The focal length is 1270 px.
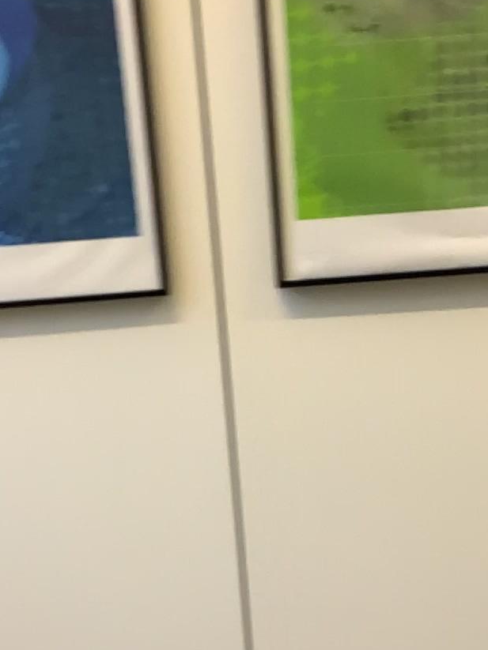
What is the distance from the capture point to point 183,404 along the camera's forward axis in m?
2.09

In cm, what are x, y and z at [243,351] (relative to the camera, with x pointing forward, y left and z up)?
(206, 0, -4)

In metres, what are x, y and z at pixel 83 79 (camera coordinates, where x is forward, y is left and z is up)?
(1.89, 0.24, 0.37)

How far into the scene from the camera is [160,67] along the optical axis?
1900 mm

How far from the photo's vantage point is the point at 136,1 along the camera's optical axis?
1860 millimetres

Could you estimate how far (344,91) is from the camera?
74.9 inches

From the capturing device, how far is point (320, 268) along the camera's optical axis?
200 centimetres

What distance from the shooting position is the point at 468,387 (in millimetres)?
2082

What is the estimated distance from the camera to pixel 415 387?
82.0 inches

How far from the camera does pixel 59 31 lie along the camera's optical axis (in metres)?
1.87

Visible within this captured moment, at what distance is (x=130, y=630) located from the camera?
2.23 meters
